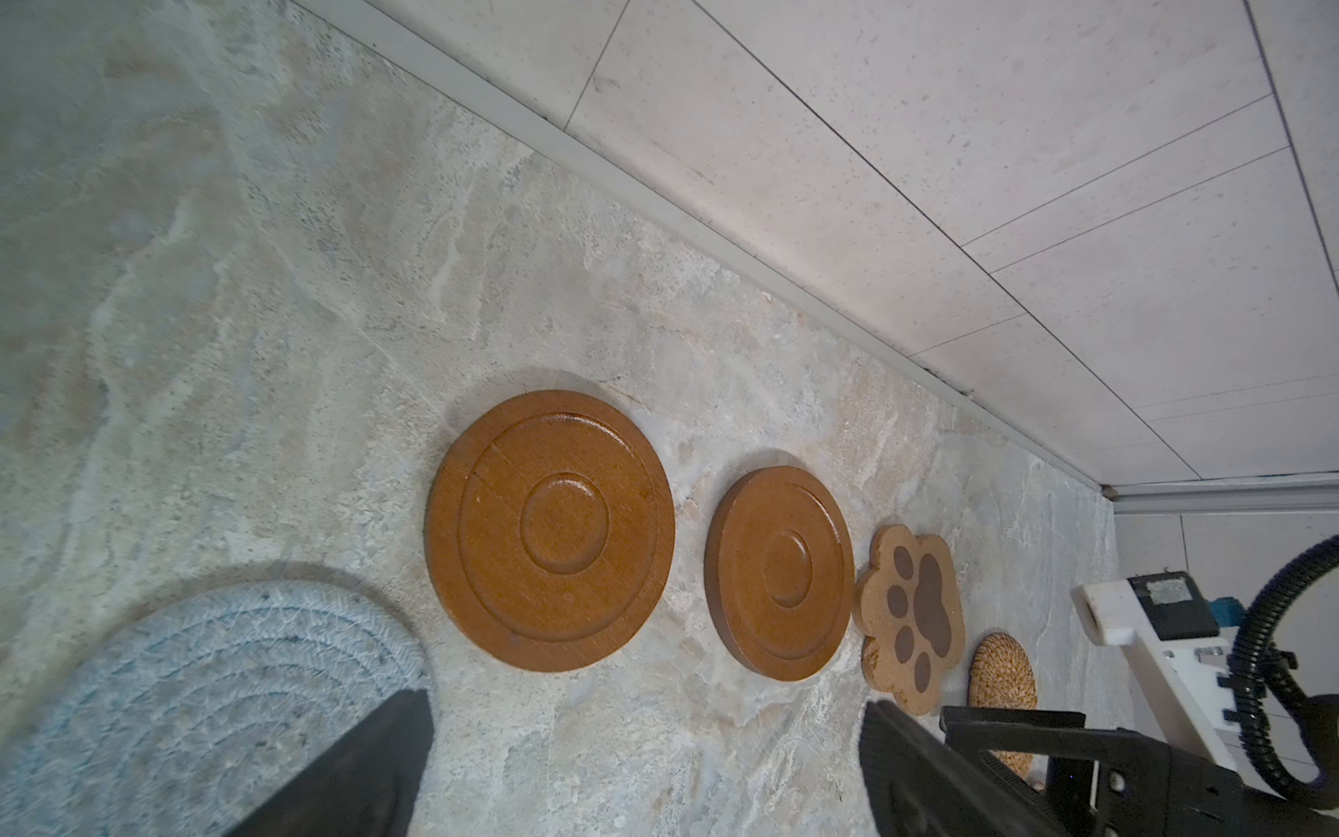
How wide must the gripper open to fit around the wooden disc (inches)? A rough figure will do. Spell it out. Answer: Four inches
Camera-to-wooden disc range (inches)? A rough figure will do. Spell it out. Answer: Eight inches
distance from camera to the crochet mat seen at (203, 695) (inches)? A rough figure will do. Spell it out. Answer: Six inches
